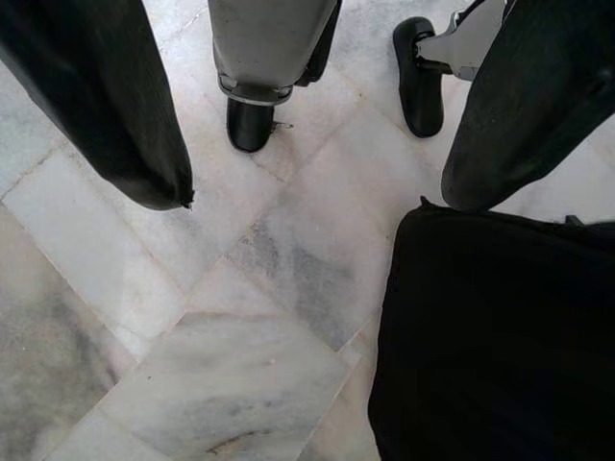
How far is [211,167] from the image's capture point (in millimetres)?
589

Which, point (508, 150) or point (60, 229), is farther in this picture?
point (60, 229)

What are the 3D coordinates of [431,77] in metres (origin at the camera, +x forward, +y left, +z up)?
(0.599, -0.196, 0.255)

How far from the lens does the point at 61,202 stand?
562mm

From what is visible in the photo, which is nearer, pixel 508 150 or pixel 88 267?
pixel 508 150

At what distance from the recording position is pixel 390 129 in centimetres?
63.3

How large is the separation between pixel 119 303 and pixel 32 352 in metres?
0.15

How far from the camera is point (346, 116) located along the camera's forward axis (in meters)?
0.62

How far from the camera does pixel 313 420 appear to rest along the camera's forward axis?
0.66 metres

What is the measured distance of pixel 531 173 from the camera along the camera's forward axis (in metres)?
0.08

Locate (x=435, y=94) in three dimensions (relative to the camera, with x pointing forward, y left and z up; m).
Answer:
(0.613, -0.207, 0.233)

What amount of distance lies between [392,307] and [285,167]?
27.7 centimetres

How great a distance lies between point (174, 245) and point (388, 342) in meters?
0.36

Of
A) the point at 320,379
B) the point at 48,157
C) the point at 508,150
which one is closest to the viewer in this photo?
the point at 508,150

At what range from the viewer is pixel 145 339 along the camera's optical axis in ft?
1.96

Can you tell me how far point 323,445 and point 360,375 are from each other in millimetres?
143

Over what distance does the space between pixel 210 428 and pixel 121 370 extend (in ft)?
0.57

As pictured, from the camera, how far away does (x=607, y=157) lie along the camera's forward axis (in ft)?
2.39

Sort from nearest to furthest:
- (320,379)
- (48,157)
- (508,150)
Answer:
(508,150)
(48,157)
(320,379)

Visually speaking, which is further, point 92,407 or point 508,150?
point 92,407

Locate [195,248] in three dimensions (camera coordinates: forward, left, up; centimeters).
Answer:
(59.7, 17.7, -1.7)

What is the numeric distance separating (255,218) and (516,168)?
1.796 feet

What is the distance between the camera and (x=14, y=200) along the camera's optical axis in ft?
1.80
